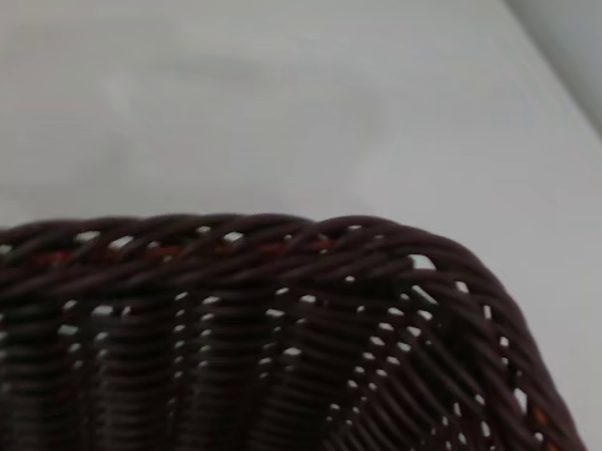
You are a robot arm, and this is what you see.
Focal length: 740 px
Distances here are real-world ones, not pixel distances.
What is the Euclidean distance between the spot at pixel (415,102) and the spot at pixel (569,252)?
10.2 cm.

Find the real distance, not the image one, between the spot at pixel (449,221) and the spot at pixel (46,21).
19.7 cm.

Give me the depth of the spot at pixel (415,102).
36.2 cm.

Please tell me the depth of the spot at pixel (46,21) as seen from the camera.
33.6 cm.

